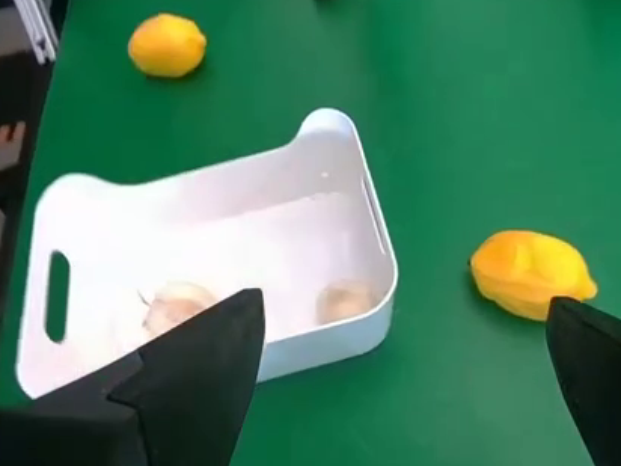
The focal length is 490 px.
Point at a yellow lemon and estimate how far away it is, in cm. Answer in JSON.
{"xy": [168, 42], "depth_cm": 42.1}
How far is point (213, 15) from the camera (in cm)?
49.5
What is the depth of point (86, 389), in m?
0.06
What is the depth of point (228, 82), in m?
0.44
